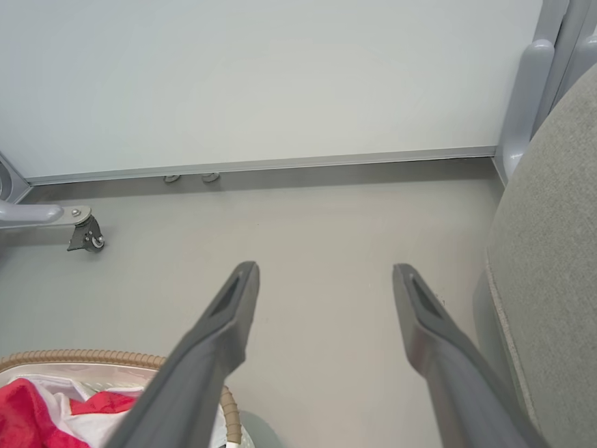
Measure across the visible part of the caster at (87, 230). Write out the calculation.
Actual span ≈ 5.9 cm
Edges: (86, 250), (88, 217)
Span in pixels = √((88 - 86)² + (250 - 217)²) = 33 px
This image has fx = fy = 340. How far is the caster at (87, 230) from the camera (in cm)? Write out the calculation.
Distance = focal length × actual span / span in pixels = 340 × 5.9 / 33 = 60.8 cm
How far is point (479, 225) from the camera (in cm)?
53.3
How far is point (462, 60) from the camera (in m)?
0.45
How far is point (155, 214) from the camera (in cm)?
67.7
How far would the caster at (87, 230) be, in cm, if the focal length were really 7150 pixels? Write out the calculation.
Distance = focal length × actual span / span in pixels = 7150 × 5.9 / 33 = 1278.3 cm
